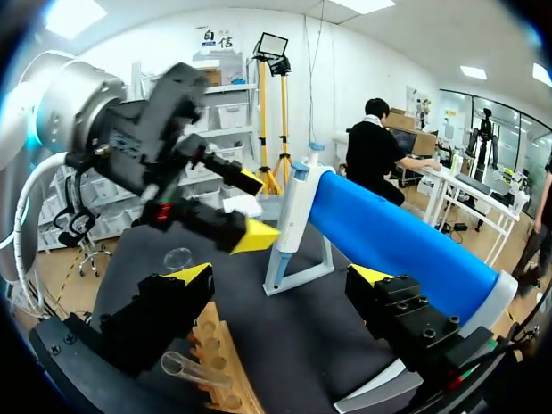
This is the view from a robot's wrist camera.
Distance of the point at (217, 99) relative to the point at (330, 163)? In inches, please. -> 72.9 in.
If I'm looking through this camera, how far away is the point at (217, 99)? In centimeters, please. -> 180.3 cm.
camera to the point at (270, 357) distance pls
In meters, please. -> 0.241 m.
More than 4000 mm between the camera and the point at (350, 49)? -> Nope.
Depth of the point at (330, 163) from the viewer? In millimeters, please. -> 2741 mm.
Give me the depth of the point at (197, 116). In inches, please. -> 5.3 in.
